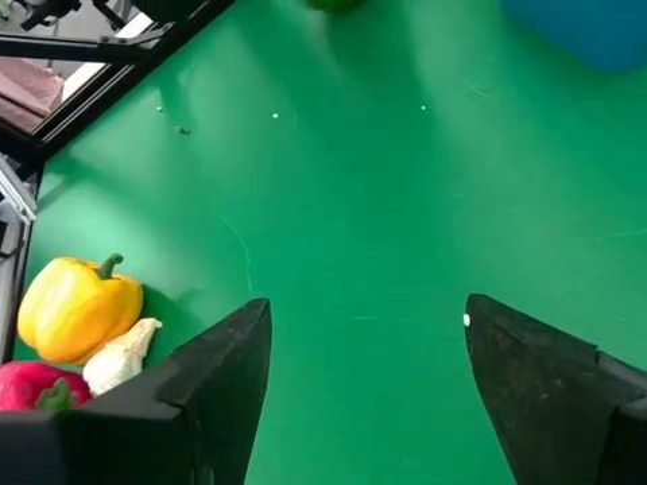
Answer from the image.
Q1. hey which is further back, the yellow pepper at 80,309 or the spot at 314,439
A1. The yellow pepper at 80,309 sits farther back.

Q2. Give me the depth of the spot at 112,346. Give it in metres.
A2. Roughly 0.326 metres.

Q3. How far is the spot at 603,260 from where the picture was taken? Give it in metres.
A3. Somewhere near 0.201 metres.

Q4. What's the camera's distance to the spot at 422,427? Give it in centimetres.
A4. 21.3 centimetres or so.

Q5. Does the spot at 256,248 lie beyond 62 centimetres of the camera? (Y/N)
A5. N.

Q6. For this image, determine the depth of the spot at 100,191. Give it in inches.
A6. Depth: 19.8 inches.

